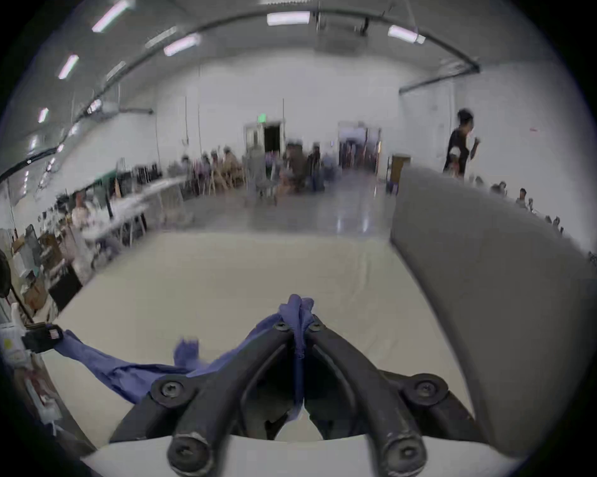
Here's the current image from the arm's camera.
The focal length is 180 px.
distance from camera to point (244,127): 18.5 feet
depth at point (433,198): 2.1 feet
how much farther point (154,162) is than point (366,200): 6.9 feet
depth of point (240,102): 16.9 feet
